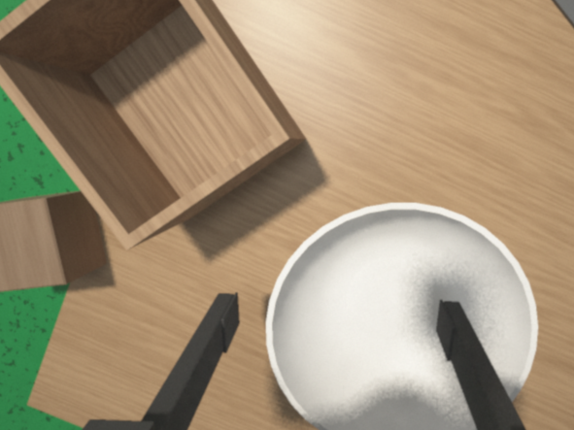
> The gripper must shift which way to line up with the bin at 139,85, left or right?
Left
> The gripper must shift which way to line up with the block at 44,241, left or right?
Left
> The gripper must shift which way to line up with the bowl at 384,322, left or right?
Right
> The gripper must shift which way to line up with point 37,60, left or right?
Left
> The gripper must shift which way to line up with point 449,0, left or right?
Right
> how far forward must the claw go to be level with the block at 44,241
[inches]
0.7 in
